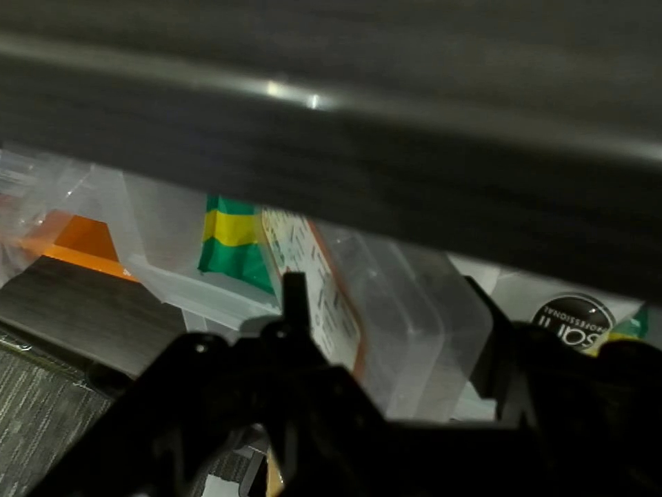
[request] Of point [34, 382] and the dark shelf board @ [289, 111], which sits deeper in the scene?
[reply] point [34, 382]
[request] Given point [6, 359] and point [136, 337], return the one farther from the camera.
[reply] point [6, 359]
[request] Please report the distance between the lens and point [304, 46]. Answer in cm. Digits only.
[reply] 6.1
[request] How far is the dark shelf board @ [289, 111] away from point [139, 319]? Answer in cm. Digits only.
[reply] 45.6
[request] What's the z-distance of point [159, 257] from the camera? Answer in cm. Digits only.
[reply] 29.4
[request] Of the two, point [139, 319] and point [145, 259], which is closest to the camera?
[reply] point [145, 259]
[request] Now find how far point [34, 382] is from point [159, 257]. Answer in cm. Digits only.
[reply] 183.6
